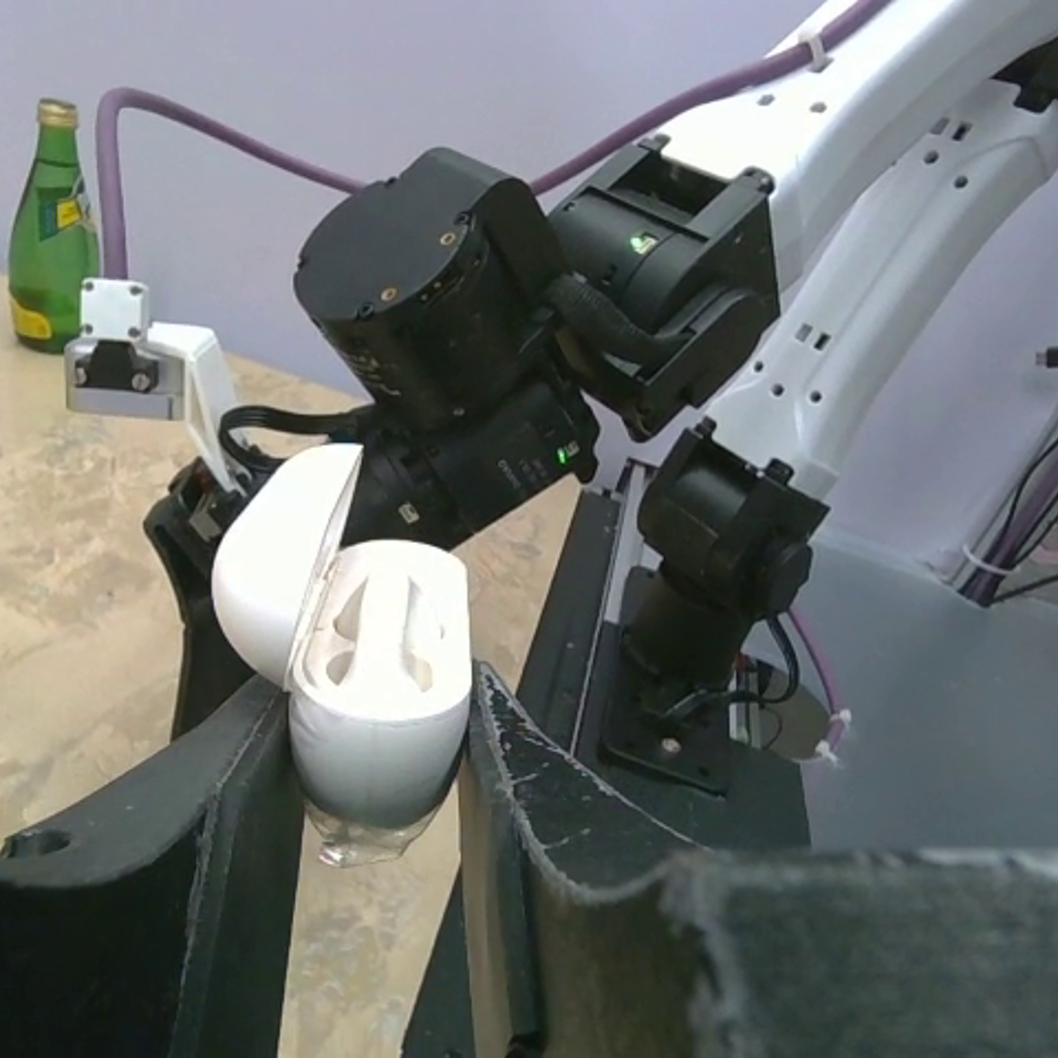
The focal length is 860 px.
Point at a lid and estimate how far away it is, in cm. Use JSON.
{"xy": [276, 552], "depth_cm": 11.3}
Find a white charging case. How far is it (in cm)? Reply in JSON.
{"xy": [360, 629], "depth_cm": 11.7}
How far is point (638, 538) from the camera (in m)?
0.665
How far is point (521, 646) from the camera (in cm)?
52.2
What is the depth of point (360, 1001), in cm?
31.6
